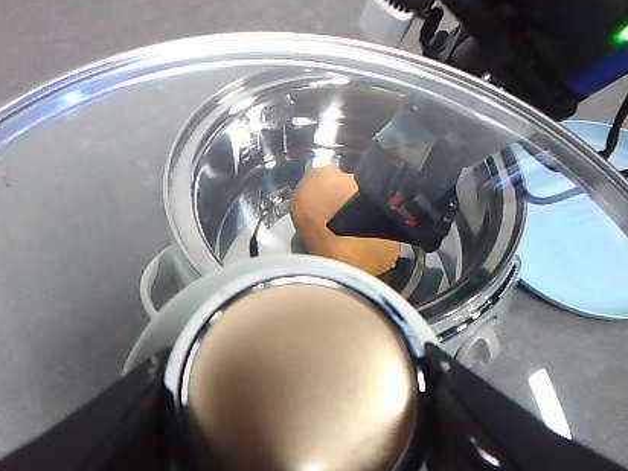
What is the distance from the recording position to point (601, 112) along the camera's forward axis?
26.96 inches

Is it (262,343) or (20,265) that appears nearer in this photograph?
(262,343)

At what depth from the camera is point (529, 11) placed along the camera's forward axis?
0.299 m

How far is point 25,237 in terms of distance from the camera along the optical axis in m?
0.562

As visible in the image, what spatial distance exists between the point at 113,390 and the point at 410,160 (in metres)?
0.220

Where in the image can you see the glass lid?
(29, 258)

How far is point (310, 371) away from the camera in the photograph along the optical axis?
0.108m

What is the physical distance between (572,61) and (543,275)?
0.291 meters

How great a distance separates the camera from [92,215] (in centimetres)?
56.9

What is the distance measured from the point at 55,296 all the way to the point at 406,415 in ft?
1.564

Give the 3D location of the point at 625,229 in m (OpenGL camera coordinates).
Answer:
(0.080, 0.002, -0.181)

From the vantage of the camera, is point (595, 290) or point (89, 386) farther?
point (595, 290)

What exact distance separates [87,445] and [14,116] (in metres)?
0.105

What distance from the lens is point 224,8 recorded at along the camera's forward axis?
76.2 cm

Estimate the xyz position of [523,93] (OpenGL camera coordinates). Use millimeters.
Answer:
(98, 67, -327)

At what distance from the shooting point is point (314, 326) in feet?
0.366

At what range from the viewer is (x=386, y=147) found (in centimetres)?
30.6

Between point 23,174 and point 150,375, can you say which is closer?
point 150,375
